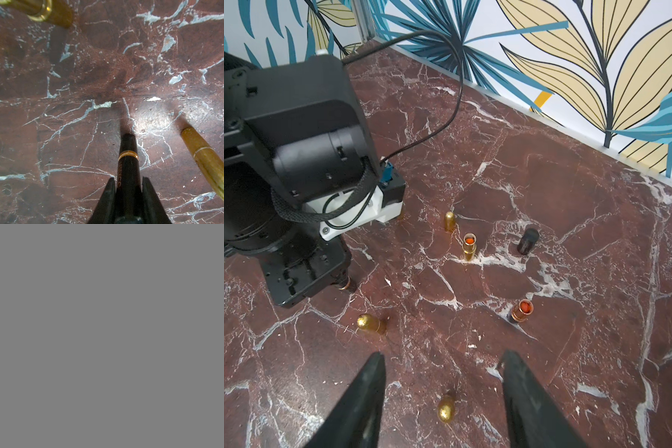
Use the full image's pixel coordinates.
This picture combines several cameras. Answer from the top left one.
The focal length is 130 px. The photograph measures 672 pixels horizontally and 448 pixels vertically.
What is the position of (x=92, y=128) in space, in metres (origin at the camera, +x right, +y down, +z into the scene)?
(-0.021, 0.017, 0.150)

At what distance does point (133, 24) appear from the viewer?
0.343 feet

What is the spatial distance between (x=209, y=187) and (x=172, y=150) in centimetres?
9.2

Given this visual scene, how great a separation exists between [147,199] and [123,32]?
0.12 meters

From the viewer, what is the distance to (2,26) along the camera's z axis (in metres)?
0.12

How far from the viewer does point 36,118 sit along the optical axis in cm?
15.3

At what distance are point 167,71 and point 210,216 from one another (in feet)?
0.81

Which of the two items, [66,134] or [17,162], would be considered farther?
[17,162]

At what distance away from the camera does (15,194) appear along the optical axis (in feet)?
0.69

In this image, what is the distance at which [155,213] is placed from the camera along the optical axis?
0.06 meters

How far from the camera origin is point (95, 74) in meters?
0.12

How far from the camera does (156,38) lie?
0.348 ft

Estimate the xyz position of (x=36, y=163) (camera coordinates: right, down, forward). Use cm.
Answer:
(-9.7, 6.4, 18.1)

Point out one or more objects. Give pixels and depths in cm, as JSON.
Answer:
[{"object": "black lipstick", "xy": [128, 155], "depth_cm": 11.7}]

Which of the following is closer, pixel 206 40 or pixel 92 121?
pixel 206 40

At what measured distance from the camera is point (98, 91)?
0.13m

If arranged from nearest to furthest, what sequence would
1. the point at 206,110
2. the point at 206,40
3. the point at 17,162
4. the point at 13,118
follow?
the point at 206,40 < the point at 206,110 < the point at 13,118 < the point at 17,162

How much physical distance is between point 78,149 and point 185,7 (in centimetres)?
17.4
